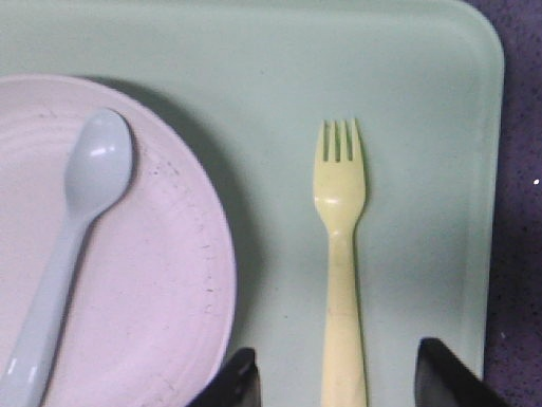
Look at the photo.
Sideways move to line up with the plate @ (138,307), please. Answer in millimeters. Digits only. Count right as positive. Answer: -102
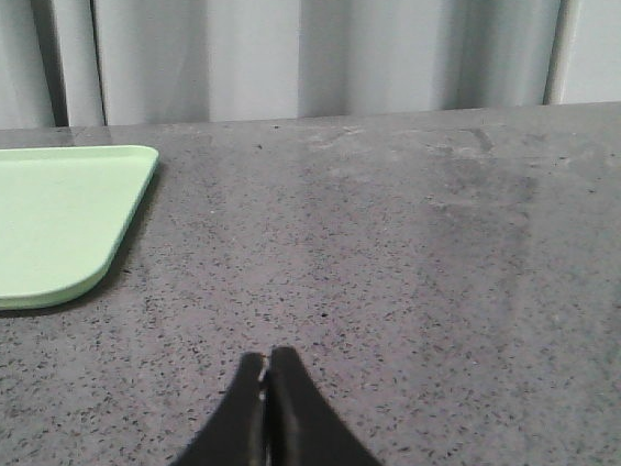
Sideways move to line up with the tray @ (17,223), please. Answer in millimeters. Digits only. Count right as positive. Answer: -183
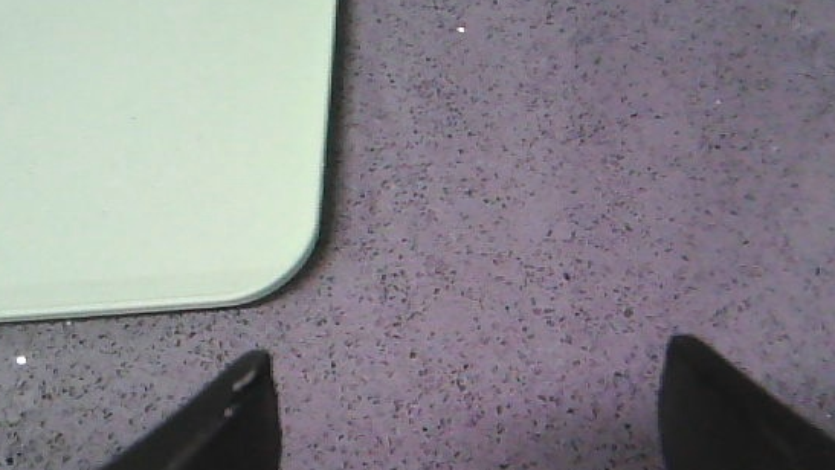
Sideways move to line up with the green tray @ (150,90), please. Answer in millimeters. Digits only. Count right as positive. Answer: -157
